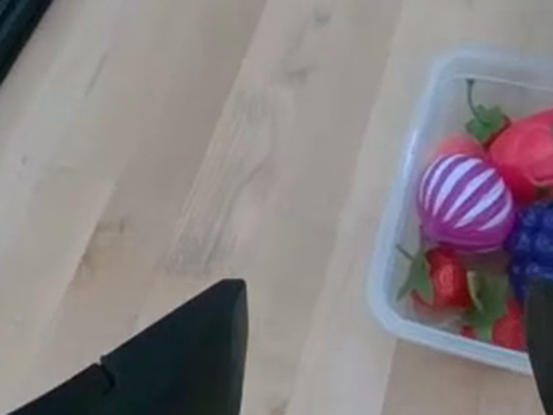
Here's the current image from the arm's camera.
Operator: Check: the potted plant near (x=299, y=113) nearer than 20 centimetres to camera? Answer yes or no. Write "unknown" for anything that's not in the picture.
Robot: unknown
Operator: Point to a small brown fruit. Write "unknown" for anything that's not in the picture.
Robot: unknown
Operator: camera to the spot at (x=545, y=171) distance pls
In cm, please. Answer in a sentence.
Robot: I'd say 32.8 centimetres.
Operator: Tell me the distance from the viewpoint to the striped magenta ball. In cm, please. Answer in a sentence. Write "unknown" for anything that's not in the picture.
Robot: Its depth is about 31.7 centimetres.
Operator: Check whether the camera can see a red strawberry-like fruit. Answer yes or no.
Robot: yes
